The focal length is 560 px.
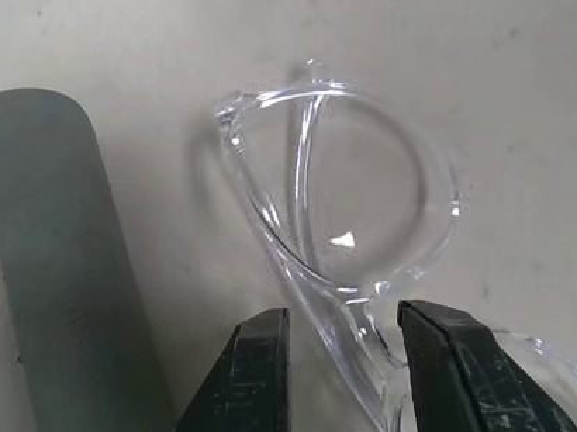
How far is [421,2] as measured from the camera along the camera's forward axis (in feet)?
0.490

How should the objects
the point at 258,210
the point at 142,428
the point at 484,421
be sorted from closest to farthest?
the point at 484,421
the point at 142,428
the point at 258,210

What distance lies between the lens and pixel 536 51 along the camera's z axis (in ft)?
0.464

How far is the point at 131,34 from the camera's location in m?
0.156

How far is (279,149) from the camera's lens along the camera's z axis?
139mm

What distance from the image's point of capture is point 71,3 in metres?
0.161

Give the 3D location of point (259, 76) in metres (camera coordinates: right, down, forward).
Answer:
(-0.007, -0.036, 0.147)

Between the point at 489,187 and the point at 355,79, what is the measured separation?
43 mm

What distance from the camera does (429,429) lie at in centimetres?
8.0

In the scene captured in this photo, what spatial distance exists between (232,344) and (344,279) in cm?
4.7

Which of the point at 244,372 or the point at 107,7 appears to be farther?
the point at 107,7

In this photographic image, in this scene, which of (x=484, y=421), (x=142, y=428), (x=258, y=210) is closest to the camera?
(x=484, y=421)

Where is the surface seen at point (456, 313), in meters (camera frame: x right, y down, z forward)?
(0.028, 0.016, 0.092)

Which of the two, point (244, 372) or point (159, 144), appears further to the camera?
point (159, 144)

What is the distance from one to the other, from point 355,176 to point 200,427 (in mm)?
82

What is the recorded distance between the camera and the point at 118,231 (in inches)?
4.73

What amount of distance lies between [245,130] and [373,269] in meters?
0.048

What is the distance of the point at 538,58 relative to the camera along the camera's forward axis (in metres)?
0.141

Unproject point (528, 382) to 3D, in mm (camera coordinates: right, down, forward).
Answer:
(31, 21, 70)

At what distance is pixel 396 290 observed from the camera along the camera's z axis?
12.6 cm

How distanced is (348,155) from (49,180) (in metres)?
0.068

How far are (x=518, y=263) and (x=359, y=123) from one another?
51mm
